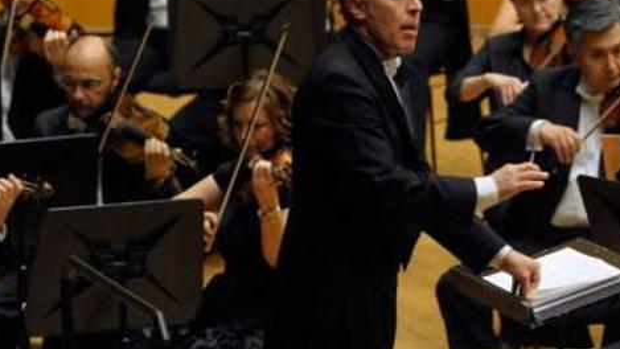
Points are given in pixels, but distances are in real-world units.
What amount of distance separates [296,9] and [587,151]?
164cm

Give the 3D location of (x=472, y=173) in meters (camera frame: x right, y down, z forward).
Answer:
(0.68, 0.00, 17.63)

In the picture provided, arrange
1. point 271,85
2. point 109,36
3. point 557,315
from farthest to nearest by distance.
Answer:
1. point 109,36
2. point 271,85
3. point 557,315

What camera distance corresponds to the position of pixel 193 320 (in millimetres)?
10631

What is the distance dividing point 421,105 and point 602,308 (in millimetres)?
3443

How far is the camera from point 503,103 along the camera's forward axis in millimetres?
13203

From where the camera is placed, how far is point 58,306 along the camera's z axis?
10121mm

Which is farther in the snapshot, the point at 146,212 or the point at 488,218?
the point at 488,218

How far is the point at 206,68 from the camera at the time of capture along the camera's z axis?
1363 centimetres

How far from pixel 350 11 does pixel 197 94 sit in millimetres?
6514

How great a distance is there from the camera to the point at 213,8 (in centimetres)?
1344

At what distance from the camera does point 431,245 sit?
53.0 feet

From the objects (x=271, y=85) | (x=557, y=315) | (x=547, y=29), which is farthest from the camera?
(x=547, y=29)

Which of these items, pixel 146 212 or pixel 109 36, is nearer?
pixel 146 212

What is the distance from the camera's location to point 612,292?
886 cm

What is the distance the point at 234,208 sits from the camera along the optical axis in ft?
36.8

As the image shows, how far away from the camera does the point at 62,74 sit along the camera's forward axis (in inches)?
503

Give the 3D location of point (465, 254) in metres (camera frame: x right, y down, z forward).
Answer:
(0.34, 0.17, 9.16)

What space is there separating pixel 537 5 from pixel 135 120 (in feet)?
4.76

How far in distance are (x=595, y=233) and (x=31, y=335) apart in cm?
141

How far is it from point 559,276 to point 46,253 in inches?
55.0

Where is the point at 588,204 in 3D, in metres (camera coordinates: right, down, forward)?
(0.68, 0.07, 10.37)

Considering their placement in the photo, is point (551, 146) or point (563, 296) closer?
point (563, 296)
